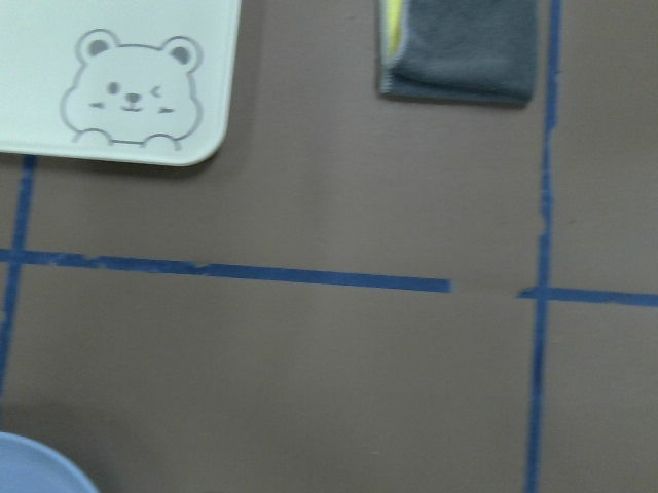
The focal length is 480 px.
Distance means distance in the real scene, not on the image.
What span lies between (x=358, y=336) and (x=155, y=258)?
0.532ft

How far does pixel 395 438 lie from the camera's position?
0.35m

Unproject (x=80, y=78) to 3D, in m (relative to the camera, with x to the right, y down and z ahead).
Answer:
(-0.188, -0.125, 0.357)

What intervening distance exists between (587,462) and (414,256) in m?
0.20

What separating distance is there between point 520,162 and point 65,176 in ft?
1.15

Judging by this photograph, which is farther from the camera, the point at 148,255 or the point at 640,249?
the point at 640,249

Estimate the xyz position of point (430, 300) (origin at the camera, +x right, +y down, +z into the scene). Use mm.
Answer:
(76, 42, 363)

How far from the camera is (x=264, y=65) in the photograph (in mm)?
372

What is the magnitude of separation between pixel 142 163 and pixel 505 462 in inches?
13.91

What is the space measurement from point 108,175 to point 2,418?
190 millimetres

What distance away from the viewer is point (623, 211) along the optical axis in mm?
379

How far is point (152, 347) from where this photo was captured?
1.141 ft

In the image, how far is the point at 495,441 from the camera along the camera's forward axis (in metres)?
0.36

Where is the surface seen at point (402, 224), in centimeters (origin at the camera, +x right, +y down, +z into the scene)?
(5.6, -1.6, 36.7)

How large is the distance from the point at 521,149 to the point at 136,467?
1.236ft

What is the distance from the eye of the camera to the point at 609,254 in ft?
1.23

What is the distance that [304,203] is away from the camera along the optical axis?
36.4 centimetres

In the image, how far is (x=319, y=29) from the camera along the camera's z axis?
0.38 m

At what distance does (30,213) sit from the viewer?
350mm

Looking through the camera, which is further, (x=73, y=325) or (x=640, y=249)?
(x=640, y=249)
